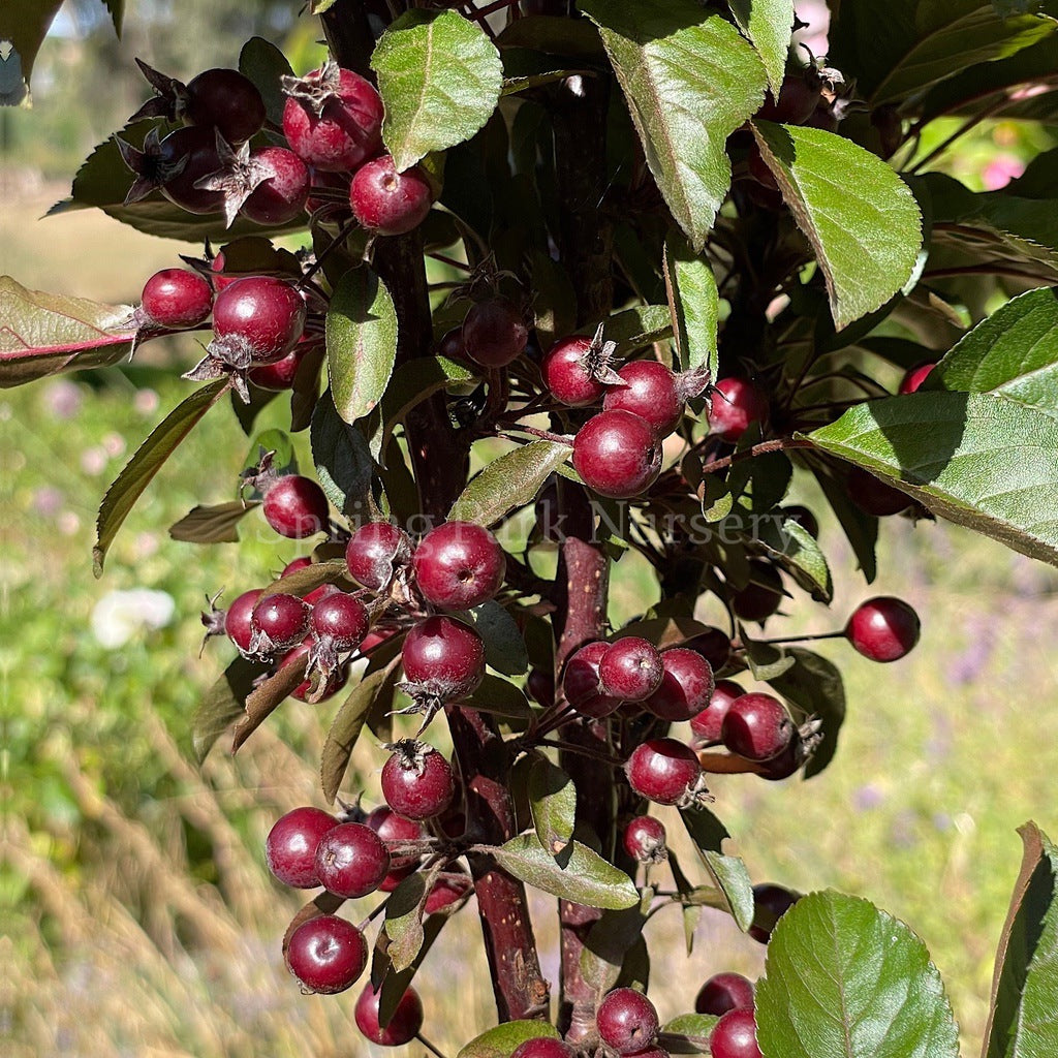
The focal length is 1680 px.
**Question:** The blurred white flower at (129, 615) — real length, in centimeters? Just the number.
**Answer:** 7.1

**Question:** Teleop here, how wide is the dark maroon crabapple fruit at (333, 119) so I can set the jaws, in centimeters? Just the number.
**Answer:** 2.1

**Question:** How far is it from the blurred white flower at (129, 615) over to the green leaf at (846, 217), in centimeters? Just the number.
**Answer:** 115.7

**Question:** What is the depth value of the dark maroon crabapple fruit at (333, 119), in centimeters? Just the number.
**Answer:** 34.2

